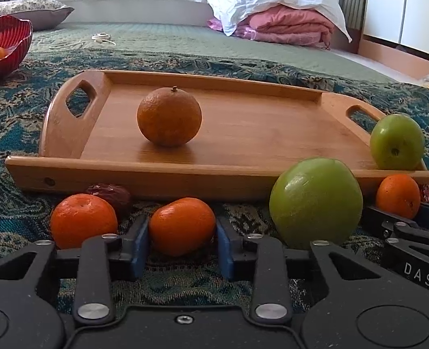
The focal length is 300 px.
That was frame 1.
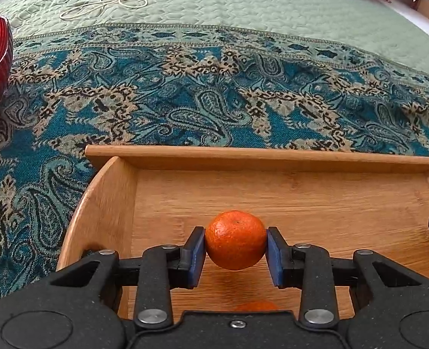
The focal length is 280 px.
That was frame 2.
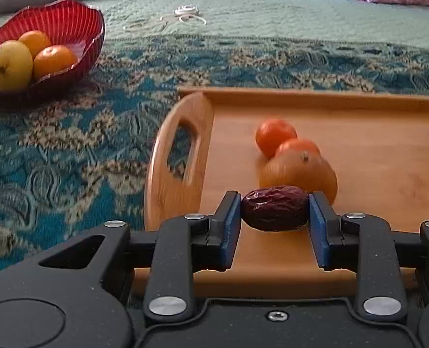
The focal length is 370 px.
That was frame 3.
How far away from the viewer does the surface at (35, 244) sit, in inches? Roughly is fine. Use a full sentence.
From the viewpoint of this photo, the surface at (35, 244) is 9 in away.
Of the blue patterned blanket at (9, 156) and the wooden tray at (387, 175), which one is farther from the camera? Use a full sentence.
Between the blue patterned blanket at (9, 156) and the wooden tray at (387, 175), the one that lies farther from the camera is the blue patterned blanket.
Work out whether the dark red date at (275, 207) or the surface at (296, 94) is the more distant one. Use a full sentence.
Of the two, the dark red date at (275, 207) and the surface at (296, 94), the farther is the surface at (296, 94).
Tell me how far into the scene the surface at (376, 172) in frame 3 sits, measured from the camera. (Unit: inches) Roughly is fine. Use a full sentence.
Seen from the camera, the surface at (376, 172) in frame 3 lies at a depth of 12 in.
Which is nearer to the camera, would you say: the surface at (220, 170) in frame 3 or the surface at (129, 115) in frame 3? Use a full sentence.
Comparing the surface at (220, 170) in frame 3 with the surface at (129, 115) in frame 3, the nearer to the camera is the surface at (220, 170) in frame 3.
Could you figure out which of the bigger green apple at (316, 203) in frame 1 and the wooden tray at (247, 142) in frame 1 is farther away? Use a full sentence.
In terms of distance to the camera, between the bigger green apple at (316, 203) in frame 1 and the wooden tray at (247, 142) in frame 1 the larger belongs to the wooden tray.
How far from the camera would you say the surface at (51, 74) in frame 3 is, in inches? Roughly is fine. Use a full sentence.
Looking through the camera, the surface at (51, 74) in frame 3 is about 17 in away.
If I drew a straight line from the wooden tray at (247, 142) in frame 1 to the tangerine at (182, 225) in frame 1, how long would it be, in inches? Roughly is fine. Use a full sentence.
Between the wooden tray at (247, 142) in frame 1 and the tangerine at (182, 225) in frame 1, the distance is 6 in.
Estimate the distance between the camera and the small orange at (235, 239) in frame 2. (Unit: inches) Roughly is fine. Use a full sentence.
The photo places the small orange at (235, 239) in frame 2 at a depth of 5 in.
